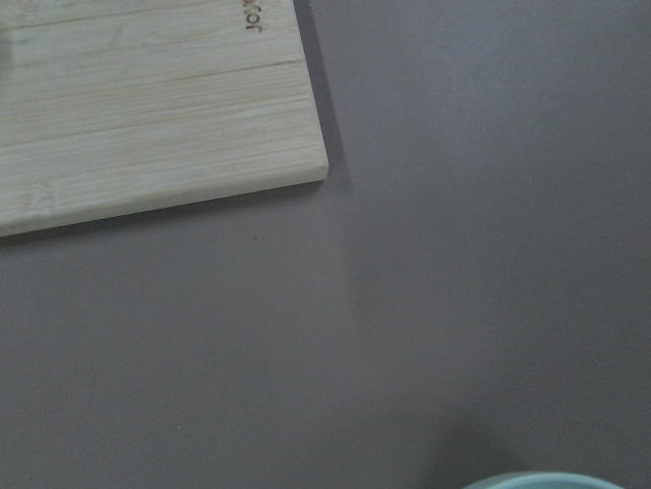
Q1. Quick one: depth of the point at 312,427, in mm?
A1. 235 millimeters.

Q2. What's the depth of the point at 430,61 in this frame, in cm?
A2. 28.1 centimeters.

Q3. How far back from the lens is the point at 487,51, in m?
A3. 0.285 meters.

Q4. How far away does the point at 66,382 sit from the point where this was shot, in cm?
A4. 23.2 centimeters.

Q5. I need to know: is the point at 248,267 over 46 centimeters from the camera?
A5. No.

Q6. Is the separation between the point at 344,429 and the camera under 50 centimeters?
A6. Yes.

